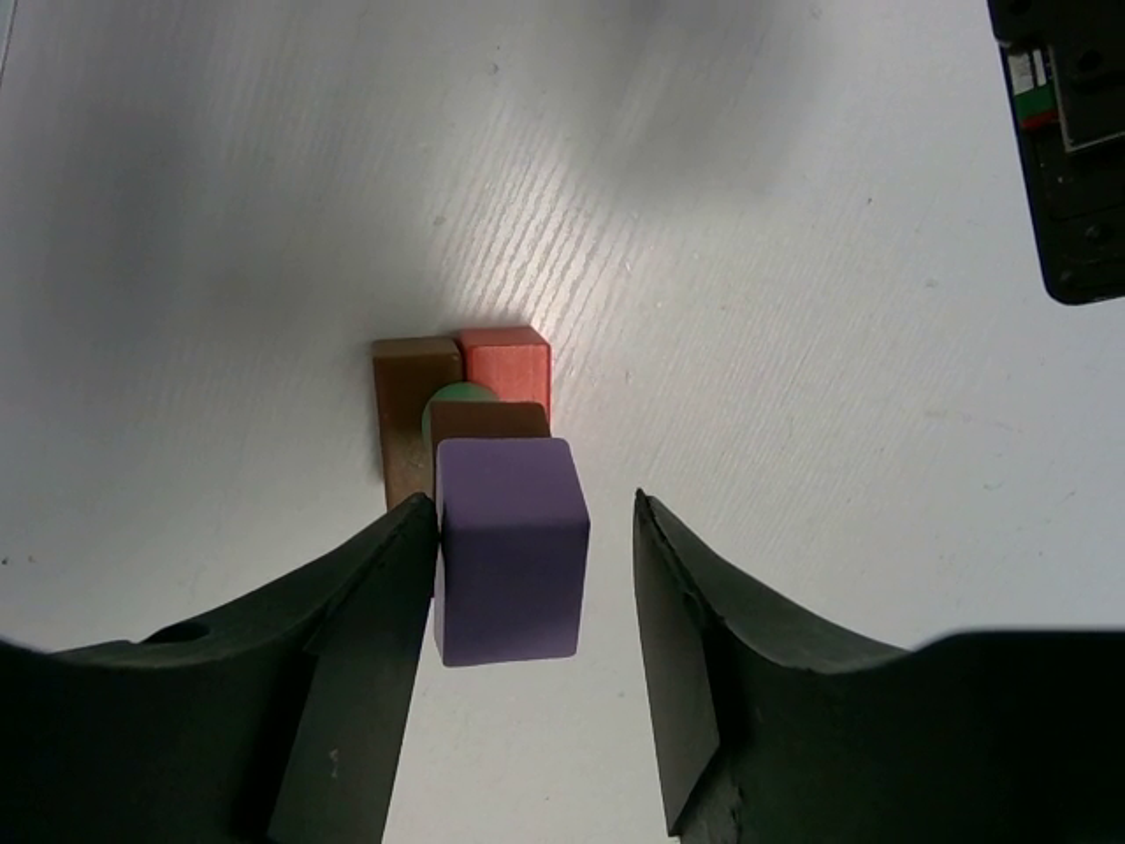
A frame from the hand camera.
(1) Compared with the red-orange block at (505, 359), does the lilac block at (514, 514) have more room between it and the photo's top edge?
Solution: yes
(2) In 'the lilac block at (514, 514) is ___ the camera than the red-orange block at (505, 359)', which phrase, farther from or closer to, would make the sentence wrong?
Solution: farther from
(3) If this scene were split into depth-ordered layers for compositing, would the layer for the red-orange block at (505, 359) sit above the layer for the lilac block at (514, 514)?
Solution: no
